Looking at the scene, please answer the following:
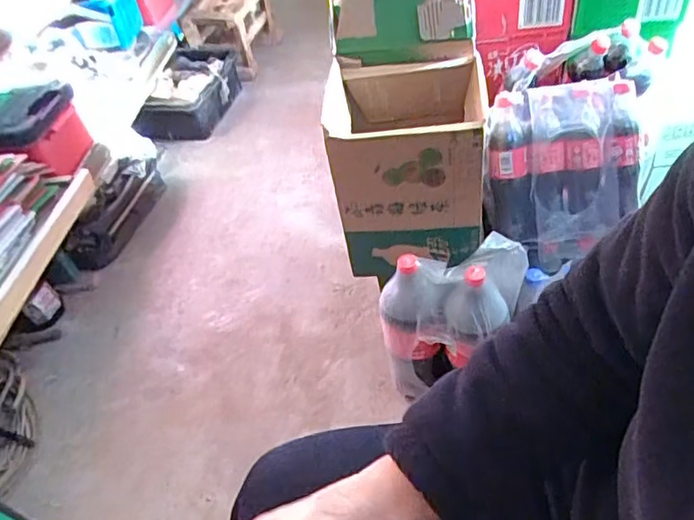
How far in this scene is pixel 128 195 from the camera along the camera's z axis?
1441 millimetres

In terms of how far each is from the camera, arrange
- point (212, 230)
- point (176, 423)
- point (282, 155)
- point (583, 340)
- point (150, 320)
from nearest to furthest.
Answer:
point (583, 340) < point (176, 423) < point (150, 320) < point (212, 230) < point (282, 155)

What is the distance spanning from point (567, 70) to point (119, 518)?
1.098 metres

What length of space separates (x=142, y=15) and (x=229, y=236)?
2.733 ft

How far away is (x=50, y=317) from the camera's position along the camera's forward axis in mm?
1311

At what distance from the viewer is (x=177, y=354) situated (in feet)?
3.979

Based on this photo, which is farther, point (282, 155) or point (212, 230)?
point (282, 155)

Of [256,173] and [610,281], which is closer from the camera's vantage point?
[610,281]

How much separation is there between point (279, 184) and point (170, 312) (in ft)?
1.524

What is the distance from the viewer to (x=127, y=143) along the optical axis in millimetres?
1479

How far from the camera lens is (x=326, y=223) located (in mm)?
1436

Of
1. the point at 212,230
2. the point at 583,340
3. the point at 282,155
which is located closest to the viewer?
the point at 583,340

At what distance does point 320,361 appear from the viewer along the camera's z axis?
114.2 cm

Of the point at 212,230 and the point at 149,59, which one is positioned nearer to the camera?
the point at 212,230

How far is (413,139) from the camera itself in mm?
760

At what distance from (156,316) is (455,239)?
73.4 centimetres

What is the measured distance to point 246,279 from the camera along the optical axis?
4.373 feet

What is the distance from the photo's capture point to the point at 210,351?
3.976 feet

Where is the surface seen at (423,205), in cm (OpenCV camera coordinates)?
(11.7, -8.1, 84.7)

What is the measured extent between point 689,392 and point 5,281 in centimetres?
115.6

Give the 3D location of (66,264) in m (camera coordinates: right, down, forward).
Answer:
(-0.626, 0.015, 1.366)

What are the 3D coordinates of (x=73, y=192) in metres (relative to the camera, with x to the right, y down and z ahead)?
(-0.582, -0.142, 1.313)

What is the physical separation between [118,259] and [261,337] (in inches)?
17.71
